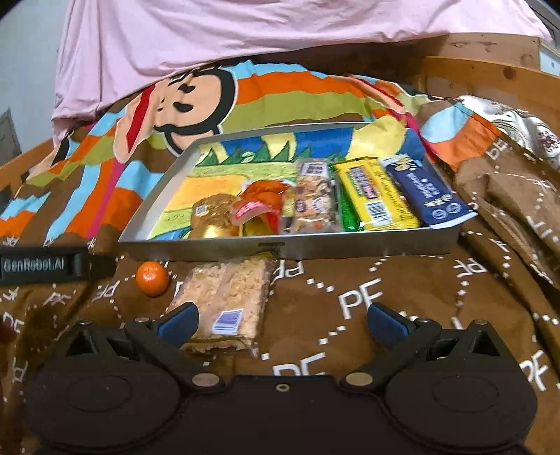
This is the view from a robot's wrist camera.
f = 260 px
**Question:** Which is farther from the spot the photo was taken from, the bed near column 402, row 280 or the tray near column 350, row 249? Reply in plain English.
**Answer:** Given the bed near column 402, row 280 and the tray near column 350, row 249, the farther one from the lens is the tray.

**Question:** Can you tell how far pixel column 423, row 157 is from the camera? Reply in plain English.
**Answer:** The distance between the lens and pixel column 423, row 157 is 10.6 inches.

**Question:** How far is the rice-crisp packet near column 224, row 300 from where the picture was taken? Reply in plain English.
**Answer:** The range from the camera to the rice-crisp packet near column 224, row 300 is 7.1 inches.

**Question:** How far is pixel column 259, row 195 beyond pixel column 407, row 398 as seen from the camera? Reply in plain English.
**Answer:** The distance from the camera to pixel column 259, row 195 exceeds that to pixel column 407, row 398 by 8.4 inches.

**Question:** The bed near column 402, row 280 from the tray near column 350, row 249, distance? Reply in plain English.
**Answer:** A straight line from the bed near column 402, row 280 to the tray near column 350, row 249 would be 2.0 inches long.

**Question:** How far back from the lens is the bedspread near column 368, row 280? Reply in plain English.
**Answer:** The camera sees the bedspread near column 368, row 280 at a depth of 7.3 inches.

**Question:** What distance separates pixel column 319, row 308 from the camera? Reply in plain English.
**Answer:** The distance from the camera to pixel column 319, row 308 is 7.1 inches.

**Question:** What depth would a depth sensor at the camera report for pixel column 205, row 373? Reply in plain English.
**Answer:** From the viewpoint of this photo, pixel column 205, row 373 is 2.3 inches away.

